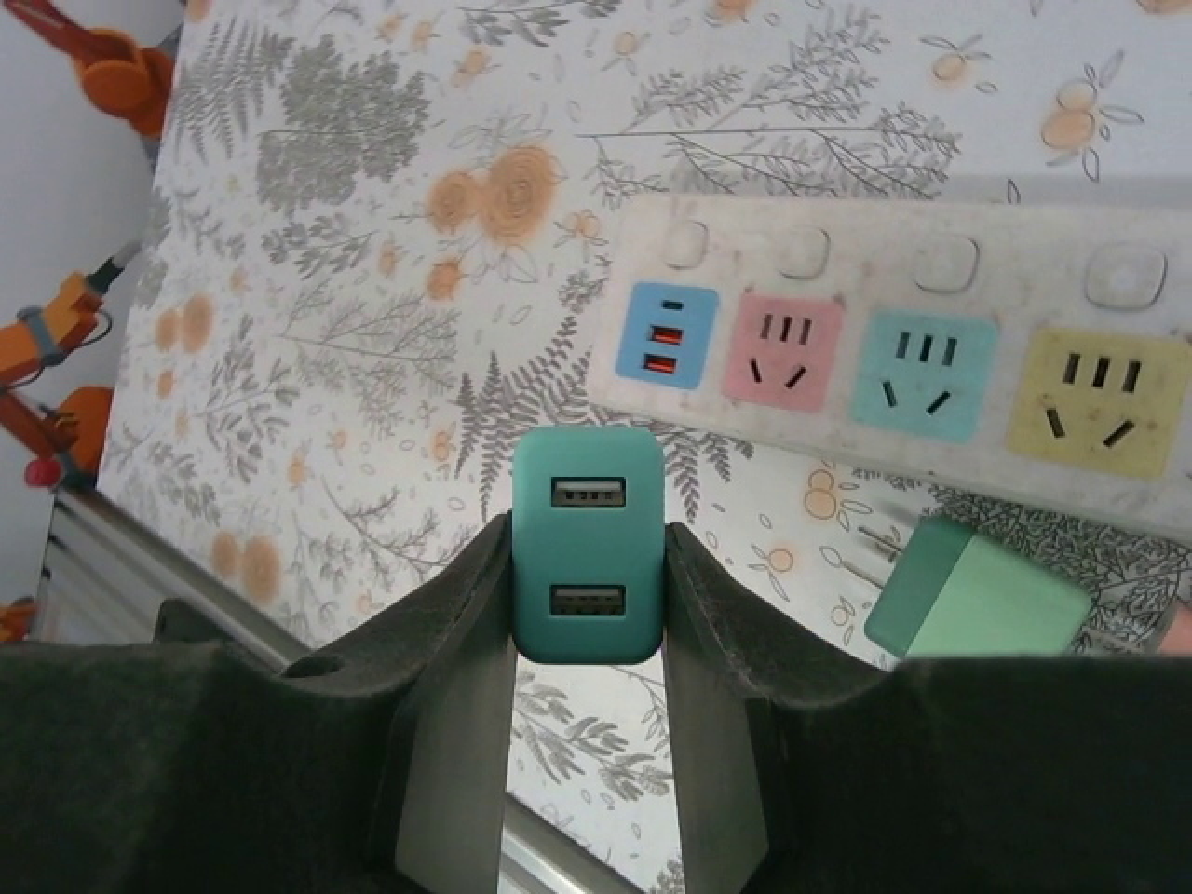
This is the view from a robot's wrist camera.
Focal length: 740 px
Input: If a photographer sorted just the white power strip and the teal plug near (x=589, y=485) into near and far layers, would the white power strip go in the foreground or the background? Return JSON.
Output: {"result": "the background"}
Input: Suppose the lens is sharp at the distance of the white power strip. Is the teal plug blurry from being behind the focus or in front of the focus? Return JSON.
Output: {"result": "in front of the focus"}
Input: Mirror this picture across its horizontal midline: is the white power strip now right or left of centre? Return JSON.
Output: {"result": "right"}
